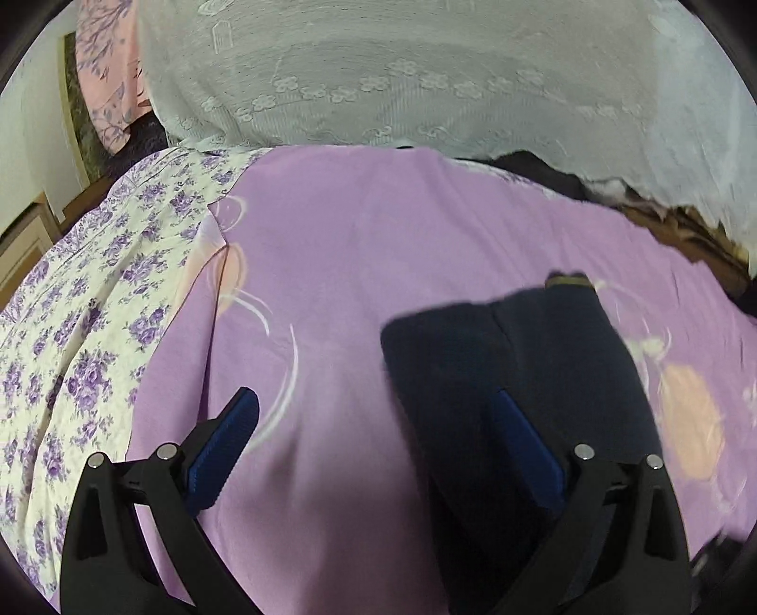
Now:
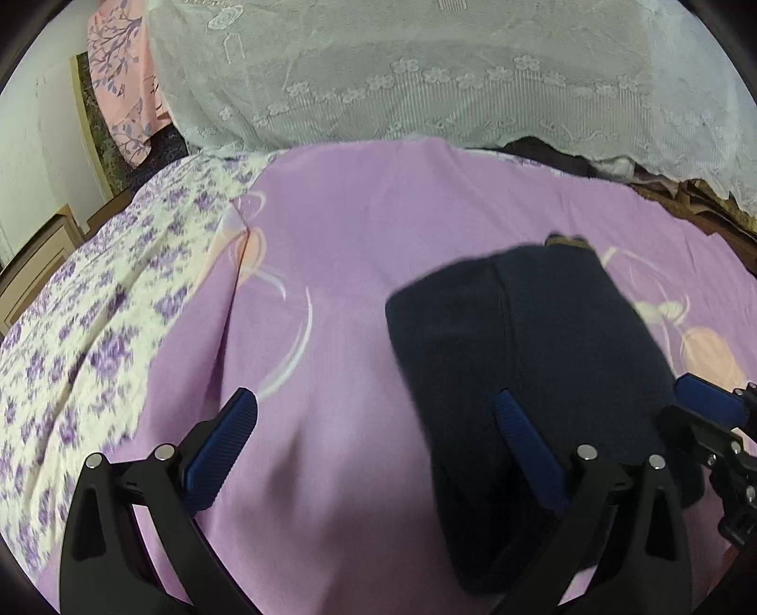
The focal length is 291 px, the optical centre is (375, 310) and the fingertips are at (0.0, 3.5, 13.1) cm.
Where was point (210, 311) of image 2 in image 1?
[190, 343]
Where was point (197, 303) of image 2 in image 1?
[175, 332]
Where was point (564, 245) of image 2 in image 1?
[565, 285]
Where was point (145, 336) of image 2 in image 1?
[123, 364]
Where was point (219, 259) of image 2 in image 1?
[197, 281]
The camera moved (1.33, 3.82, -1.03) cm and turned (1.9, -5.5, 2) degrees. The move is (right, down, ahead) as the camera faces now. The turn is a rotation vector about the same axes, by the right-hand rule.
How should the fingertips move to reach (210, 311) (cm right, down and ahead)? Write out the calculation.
Match in image 1: (190, 343)
Lens distortion: too large to triangulate
Depth by eye ~ 21.4 cm
Right of the camera ~ -13.6 cm
Down from the camera ~ 0.1 cm
Offset = (right, down, depth) - fingertips = (-13.6, 0.1, 21.4) - (0.0, 3.5, 13.1) = (-13.6, -3.4, 8.3) cm
Between the fingers? no
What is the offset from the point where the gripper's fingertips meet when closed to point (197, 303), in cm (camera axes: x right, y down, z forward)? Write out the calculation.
Match in image 1: (175, 332)
Lens distortion: too large to triangulate
Depth by eye ~ 22.1 cm
Right of the camera ~ -15.6 cm
Down from the camera ~ -0.6 cm
Offset = (right, down, depth) - fingertips = (-15.6, -0.6, 22.1) - (0.0, 3.5, 13.1) = (-15.6, -4.1, 9.0) cm
Between the fingers? no
